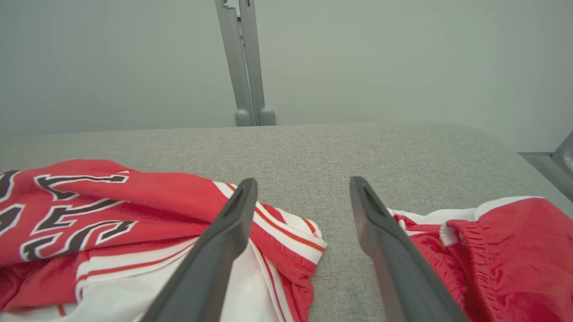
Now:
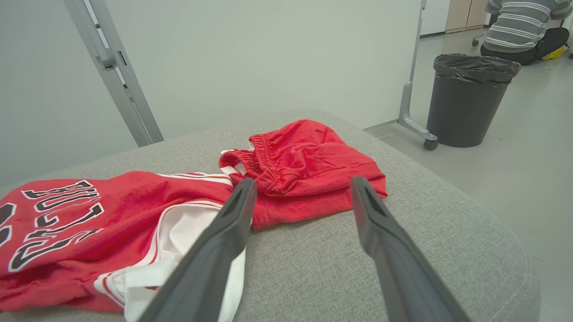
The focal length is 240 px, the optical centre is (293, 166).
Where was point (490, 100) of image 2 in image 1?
out of view
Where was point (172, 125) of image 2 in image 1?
[278, 91]
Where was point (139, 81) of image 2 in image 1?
[258, 29]
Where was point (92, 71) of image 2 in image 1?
[209, 5]
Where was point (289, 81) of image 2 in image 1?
[440, 70]
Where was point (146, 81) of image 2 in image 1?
[265, 30]
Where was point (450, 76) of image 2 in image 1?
out of view
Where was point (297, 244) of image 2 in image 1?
out of view
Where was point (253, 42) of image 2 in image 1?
[417, 5]
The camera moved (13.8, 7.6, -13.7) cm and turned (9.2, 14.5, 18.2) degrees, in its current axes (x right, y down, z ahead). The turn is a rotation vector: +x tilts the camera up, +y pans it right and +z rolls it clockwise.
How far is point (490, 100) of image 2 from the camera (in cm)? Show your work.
Match in image 1: out of view, so can't triangulate
Depth by eye ≈ 88.4 cm
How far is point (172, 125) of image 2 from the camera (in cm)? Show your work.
Match in image 1: (278, 91)
Lens distortion: small
Corrected for the turn = (278, 91) rotated by (-9.2, -14.5, -18.2) degrees = (200, 146)
Shift in x = 200 − 172 = 28 px
Pixels from centre = 200 − 293 = -93 px
Depth = (focal length × move right − pixels from centre × move ahead) / shift = (240 × 13.8 − (-93) × (-13.7)) / 28 = (3312 − 1274.1) / 28 = 2037.9 / 28 = 72.8 cm
